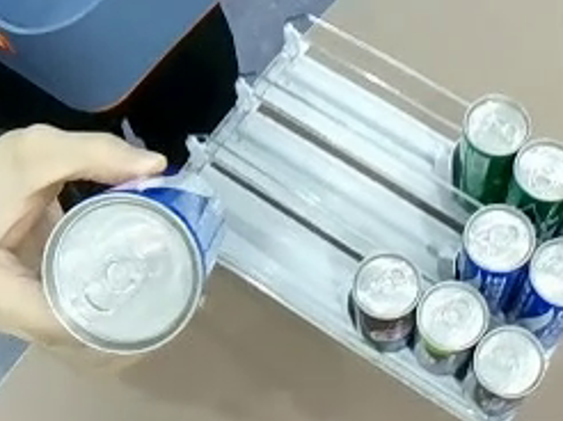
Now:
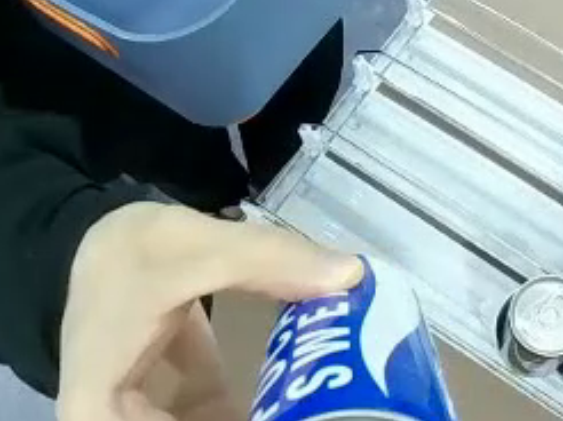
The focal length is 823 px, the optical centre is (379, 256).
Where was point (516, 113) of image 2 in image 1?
[375, 128]
